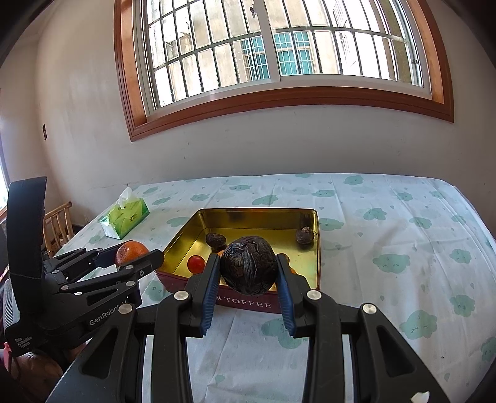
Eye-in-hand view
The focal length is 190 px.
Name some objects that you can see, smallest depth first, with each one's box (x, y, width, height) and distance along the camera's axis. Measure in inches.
- red cherry tomato: [187, 255, 19, 19]; 11.5 in
- green tissue pack: [98, 188, 51, 51]; 18.3 in

